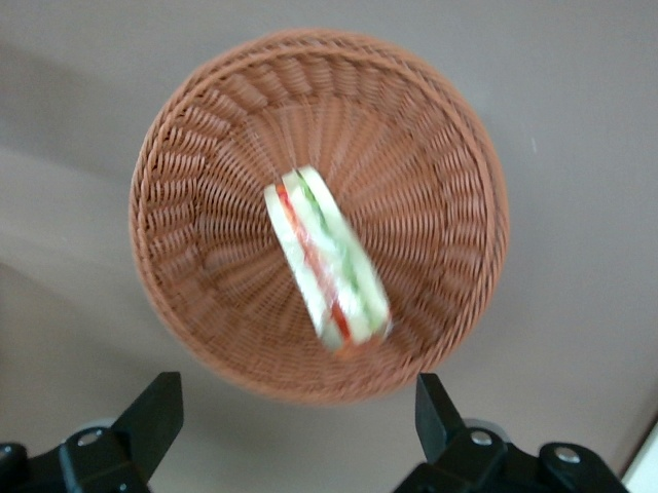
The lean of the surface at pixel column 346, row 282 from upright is 43°.
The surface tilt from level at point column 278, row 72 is 59°.
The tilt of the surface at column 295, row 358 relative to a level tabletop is 56°.
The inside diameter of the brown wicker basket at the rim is 0.274 meters.
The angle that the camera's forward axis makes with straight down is 13°.
